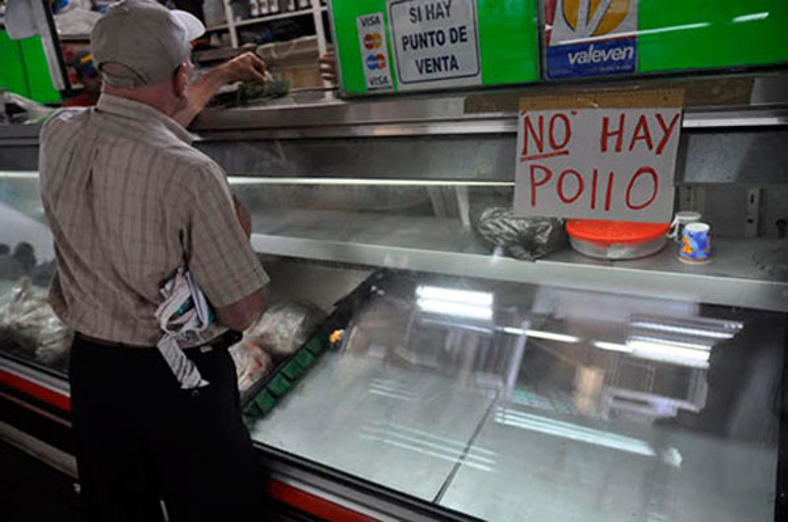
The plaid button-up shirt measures 58 cm across.
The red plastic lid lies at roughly 187 cm from the camera.
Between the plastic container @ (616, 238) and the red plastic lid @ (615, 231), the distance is 3 cm.
